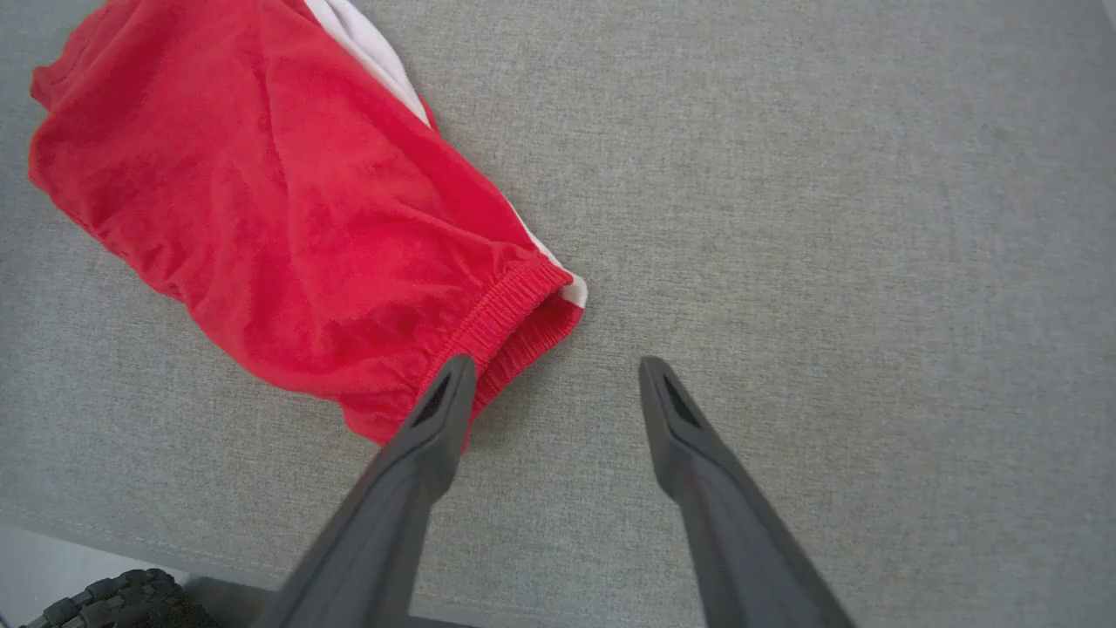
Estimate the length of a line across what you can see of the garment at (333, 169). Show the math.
True span: about 14.3 cm
Endpoints: (190, 313), (414, 89)
Span in the image = sqrt((414 - 190)^2 + (313 - 89)^2) = 317 px
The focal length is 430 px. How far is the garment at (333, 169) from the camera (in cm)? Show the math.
Distance from the camera = focal length * true span / span in the image = 430 * 14.3 / 317 = 19.4 cm
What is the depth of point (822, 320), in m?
0.19
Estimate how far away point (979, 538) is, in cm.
17.5
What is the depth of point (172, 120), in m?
0.20
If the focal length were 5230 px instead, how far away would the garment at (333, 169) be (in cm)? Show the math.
Distance from the camera = focal length * true span / span in the image = 5230 * 14.3 / 317 = 235.9 cm
